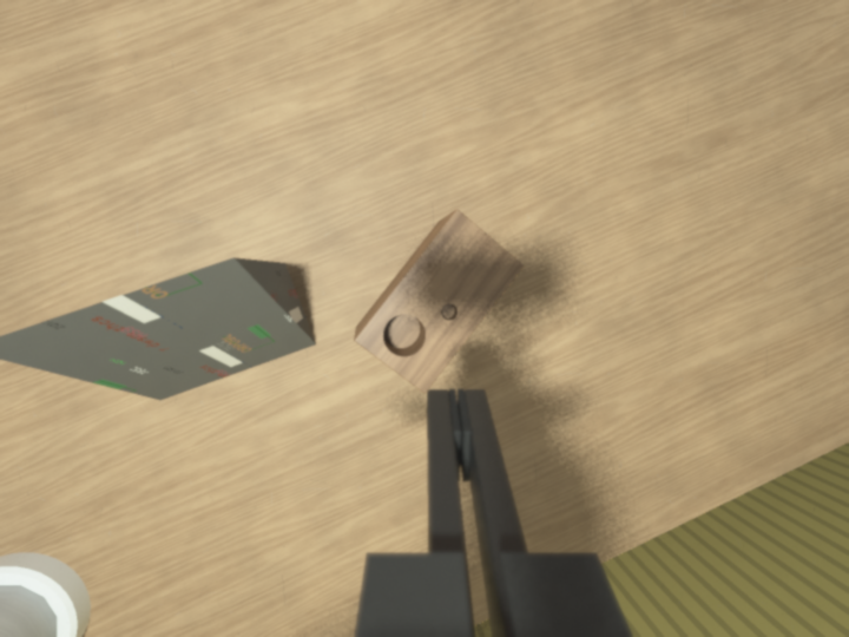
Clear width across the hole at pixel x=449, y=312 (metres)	0.01
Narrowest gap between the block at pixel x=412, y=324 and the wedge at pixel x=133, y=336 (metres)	0.03
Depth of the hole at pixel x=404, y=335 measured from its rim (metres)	0.03
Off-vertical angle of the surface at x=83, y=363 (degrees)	25
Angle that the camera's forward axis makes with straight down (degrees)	9
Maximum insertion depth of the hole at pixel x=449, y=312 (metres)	0.01
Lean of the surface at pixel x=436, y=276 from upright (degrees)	90
